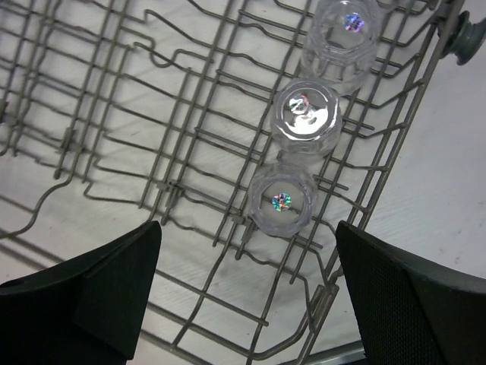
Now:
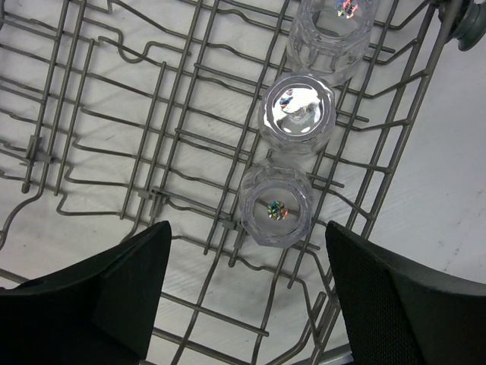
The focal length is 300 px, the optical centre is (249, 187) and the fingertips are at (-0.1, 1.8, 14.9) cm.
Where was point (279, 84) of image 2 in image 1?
[289, 87]
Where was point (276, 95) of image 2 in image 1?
[287, 97]
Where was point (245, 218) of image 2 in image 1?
[252, 210]
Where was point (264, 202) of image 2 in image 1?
[271, 197]
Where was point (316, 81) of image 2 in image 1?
[323, 87]
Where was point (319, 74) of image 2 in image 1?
[328, 82]
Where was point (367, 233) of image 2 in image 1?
[363, 226]
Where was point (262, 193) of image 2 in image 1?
[269, 186]
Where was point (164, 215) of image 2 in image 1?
[178, 207]
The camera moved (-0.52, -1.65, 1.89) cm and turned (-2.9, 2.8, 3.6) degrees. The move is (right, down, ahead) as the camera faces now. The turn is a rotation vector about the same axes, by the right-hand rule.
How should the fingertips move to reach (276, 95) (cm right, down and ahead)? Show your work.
Same point in image 1: (287, 97)
Lens distortion: small
With the camera's turn undone = (287, 97) rotated by (2.9, -2.8, -3.6) degrees = (266, 79)
Disparity in y = 79 - 95 = -16 px
Pixels from centre = 79 - 187 = -108 px
Depth = (focal length × move down - pixels from centre × move ahead) / disparity = (300 × (-1.65) - (-108) × 1.89) / (-16) = (-495 - (-204.12)) / (-16) = -290.88 / (-16) = 18.2 cm
Right of the camera = (x - centre x) × depth / focal length = (276 - 249) × 18.2 / 300 = 1.6 cm
Down from the camera = (y - centre y) × depth / focal length = (95 - 187) × 18.2 / 300 = -5.6 cm
From the fingertips = (right, down, depth) - fingertips = (1.6, -5.6, 18.2) - (-0.1, 1.8, 14.9) = (1.7, -7.4, 3.3) cm
If I closed now, would that point be between the fingertips? no
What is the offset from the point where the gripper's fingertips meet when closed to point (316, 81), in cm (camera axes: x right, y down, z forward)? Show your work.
Same point in image 1: (323, 87)
Lens distortion: small
With the camera's turn undone = (323, 87) rotated by (2.9, -2.8, -3.6) degrees = (302, 67)
Disparity in x = 302 - 316 = -14 px
Pixels from centre = 302 - 249 = 53 px
Depth = (focal length × move right - pixels from centre × move ahead) / disparity = (300 × (-0.52) - 53 × 1.89) / (-14) = (-156 - 100.17) / (-14) = -256.17 / (-14) = 18.3 cm
Right of the camera = (x - centre x) × depth / focal length = (316 - 249) × 18.3 / 300 = 4.1 cm
Down from the camera = (y - centre y) × depth / focal length = (81 - 187) × 18.3 / 300 = -6.5 cm
From the fingertips = (right, down, depth) - fingertips = (4.1, -6.5, 18.3) - (-0.1, 1.8, 14.9) = (4.2, -8.3, 3.4) cm
If I closed now, would that point be between the fingertips? no
